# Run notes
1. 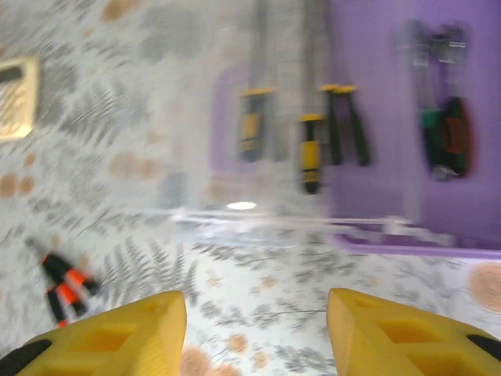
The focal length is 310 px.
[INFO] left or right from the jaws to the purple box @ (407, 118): right
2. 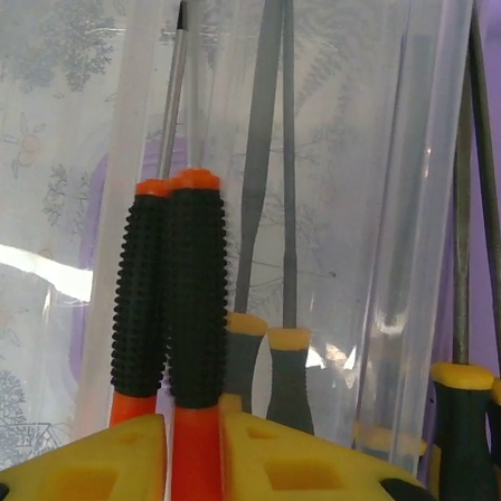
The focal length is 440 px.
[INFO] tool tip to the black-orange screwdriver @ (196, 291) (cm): 3.1
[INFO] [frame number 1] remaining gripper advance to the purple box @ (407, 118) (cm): 22.0
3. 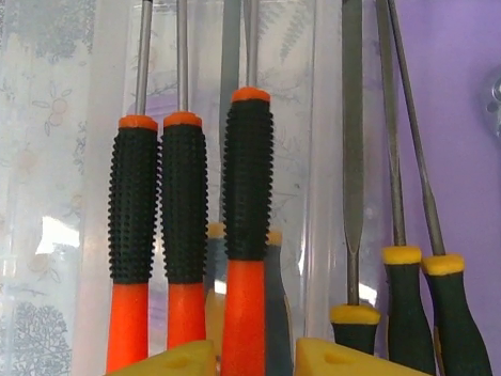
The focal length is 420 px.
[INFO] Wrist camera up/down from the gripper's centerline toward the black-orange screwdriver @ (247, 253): up
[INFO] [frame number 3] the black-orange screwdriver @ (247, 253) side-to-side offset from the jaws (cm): left: 0.2
